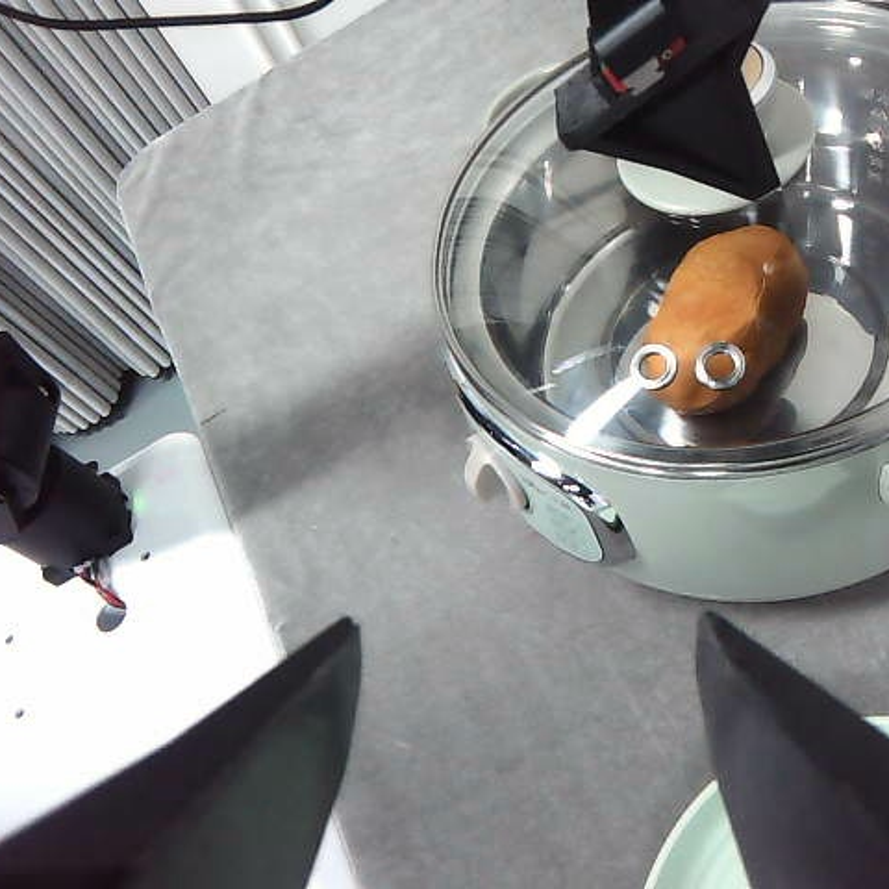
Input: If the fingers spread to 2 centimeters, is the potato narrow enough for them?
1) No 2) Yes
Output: 1) No
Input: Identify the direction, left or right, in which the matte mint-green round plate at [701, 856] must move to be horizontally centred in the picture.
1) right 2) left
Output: 2) left
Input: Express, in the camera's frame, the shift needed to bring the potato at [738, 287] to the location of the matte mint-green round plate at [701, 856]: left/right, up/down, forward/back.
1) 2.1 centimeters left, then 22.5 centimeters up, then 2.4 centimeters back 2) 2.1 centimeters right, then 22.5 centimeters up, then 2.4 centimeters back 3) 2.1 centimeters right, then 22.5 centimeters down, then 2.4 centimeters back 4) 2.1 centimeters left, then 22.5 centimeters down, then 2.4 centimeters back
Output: 4) 2.1 centimeters left, then 22.5 centimeters down, then 2.4 centimeters back
